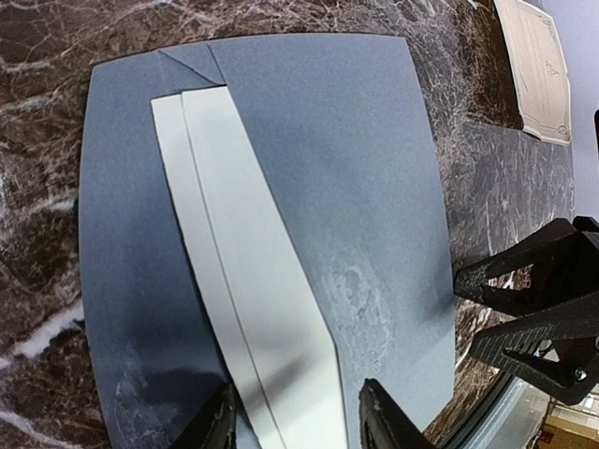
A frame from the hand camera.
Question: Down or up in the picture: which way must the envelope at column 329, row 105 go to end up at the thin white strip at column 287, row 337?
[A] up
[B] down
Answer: B

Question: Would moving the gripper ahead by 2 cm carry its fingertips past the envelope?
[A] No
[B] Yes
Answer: A

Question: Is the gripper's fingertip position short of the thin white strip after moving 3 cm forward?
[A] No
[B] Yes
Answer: A

